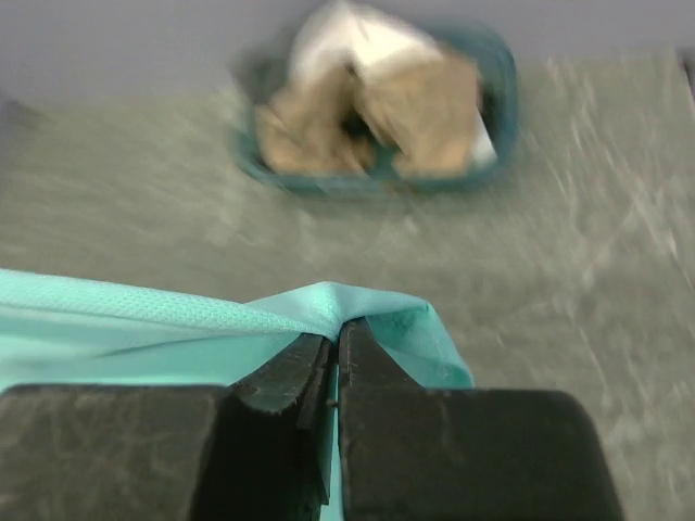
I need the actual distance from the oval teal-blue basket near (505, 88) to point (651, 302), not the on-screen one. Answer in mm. 301 mm
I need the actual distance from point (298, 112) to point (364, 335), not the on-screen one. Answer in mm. 460 mm
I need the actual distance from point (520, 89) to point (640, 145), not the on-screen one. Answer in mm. 176 mm
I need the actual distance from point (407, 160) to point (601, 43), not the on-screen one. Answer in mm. 349 mm
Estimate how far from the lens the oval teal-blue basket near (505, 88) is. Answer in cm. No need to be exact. 52 cm
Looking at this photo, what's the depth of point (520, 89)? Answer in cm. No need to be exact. 61 cm
